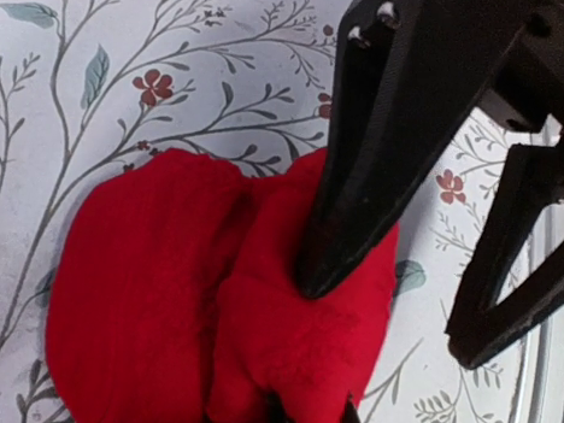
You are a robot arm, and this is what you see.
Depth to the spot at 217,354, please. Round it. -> The spot at 217,354 is at a depth of 0.10 meters.
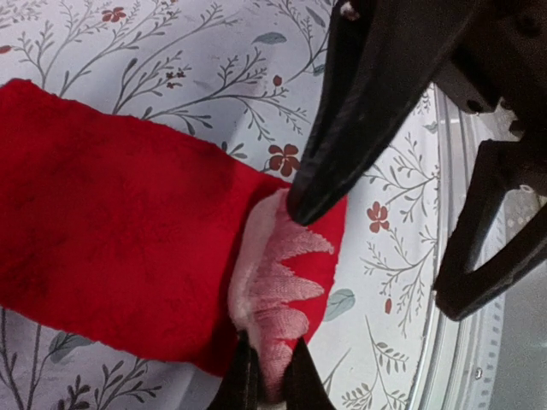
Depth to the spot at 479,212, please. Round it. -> The spot at 479,212 is at a depth of 0.09 meters.
